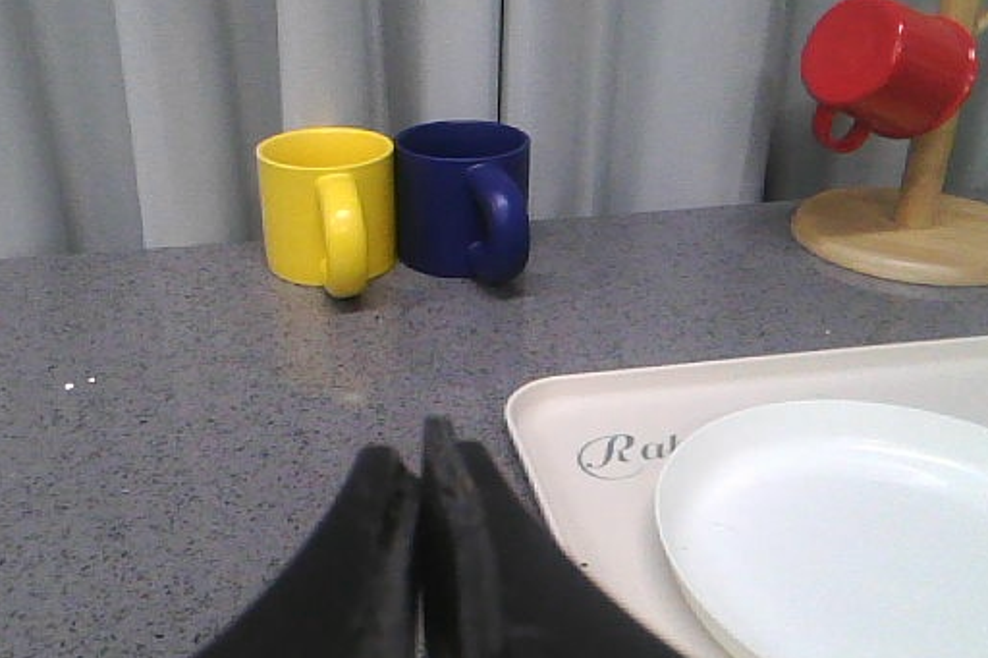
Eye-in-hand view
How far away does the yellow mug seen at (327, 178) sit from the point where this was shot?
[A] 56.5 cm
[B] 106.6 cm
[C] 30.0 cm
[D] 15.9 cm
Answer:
A
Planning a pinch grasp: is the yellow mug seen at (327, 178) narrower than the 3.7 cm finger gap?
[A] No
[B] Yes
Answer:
A
